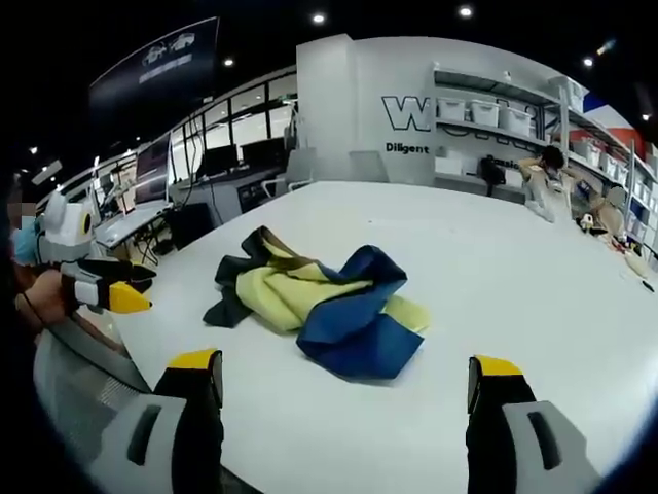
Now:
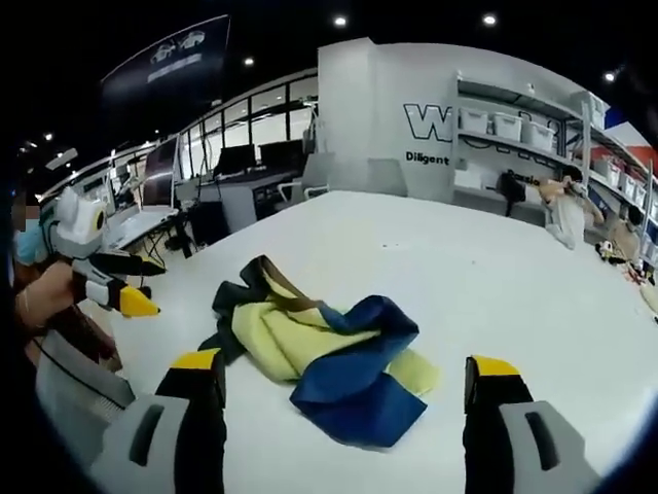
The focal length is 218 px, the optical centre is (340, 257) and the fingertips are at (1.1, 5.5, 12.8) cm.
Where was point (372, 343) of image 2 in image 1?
[366, 290]
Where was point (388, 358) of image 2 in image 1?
[383, 300]
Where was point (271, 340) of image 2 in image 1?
[275, 296]
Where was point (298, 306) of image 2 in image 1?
[297, 264]
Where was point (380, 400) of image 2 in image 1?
[380, 336]
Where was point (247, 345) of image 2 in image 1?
[252, 305]
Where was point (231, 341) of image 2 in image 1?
[236, 305]
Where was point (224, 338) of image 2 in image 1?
[229, 304]
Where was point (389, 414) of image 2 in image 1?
[389, 347]
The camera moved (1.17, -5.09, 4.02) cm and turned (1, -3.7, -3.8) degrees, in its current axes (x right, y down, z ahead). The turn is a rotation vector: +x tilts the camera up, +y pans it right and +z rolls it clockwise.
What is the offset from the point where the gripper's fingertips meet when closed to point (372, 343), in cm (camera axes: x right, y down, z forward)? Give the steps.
In image 1: (366, 290)
Lens distortion: too large to triangulate
Depth ≈ 24.6 cm
Right of the camera ≈ 3.9 cm
Down from the camera ≈ 10.3 cm
From the fingertips = (right, down, depth) − fingertips = (3.9, 10.3, 24.6) − (1.1, 5.5, 12.8) = (2.8, 4.8, 11.8) cm
Between the fingers? no
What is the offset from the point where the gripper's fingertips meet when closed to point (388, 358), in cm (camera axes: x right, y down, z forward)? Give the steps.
In image 1: (383, 300)
Lens distortion: too large to triangulate
Depth ≈ 21.3 cm
Right of the camera ≈ 5.2 cm
Down from the camera ≈ 10.9 cm
From the fingertips = (right, down, depth) − fingertips = (5.2, 10.9, 21.3) − (1.1, 5.5, 12.8) = (4.1, 5.4, 8.5) cm
Between the fingers? no
